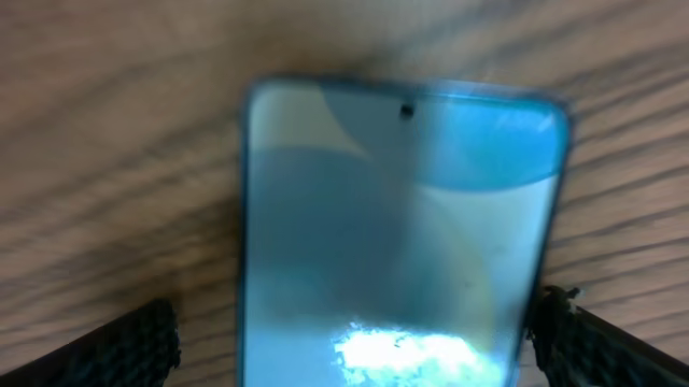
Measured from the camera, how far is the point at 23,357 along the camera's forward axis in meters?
0.108

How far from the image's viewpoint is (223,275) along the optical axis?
9.9cm

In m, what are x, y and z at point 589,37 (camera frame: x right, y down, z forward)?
(0.057, -0.037, 0.082)

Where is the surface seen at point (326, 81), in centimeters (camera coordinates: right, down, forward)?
(-0.5, -2.8, 8.6)

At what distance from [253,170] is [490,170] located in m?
0.055

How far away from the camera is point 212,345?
105mm

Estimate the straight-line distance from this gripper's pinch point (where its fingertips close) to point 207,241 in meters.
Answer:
0.043

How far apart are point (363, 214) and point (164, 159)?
0.178ft

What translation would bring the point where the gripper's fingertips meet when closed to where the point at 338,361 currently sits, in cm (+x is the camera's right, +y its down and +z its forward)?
(-0.1, 1.3, 0.1)

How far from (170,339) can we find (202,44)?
74 mm

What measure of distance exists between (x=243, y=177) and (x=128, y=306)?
5.7 centimetres

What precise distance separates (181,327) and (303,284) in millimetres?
43

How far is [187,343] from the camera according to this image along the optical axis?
10.5 centimetres

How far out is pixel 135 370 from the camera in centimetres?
7.3

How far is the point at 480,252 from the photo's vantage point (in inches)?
3.39

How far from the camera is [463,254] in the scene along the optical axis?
87 millimetres

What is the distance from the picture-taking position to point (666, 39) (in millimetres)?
81

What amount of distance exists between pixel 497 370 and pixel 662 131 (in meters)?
0.075

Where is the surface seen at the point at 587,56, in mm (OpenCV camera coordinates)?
(58, -33, 83)

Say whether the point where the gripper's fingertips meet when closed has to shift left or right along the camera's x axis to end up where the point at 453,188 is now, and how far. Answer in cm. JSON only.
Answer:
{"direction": "right", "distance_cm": 2.6}

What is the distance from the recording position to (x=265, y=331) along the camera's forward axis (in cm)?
9.5
